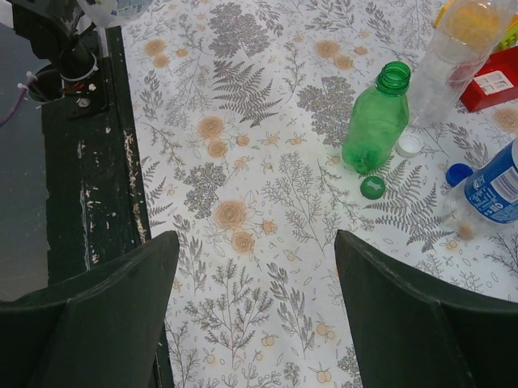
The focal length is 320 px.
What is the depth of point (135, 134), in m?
0.49
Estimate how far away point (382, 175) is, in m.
0.42
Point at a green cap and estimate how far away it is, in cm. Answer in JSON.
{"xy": [373, 187], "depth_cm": 40.6}
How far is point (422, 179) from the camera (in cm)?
41.8
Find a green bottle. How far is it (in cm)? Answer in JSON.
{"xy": [376, 120], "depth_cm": 33.0}
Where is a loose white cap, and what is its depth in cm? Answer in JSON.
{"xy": [409, 145], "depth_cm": 42.8}
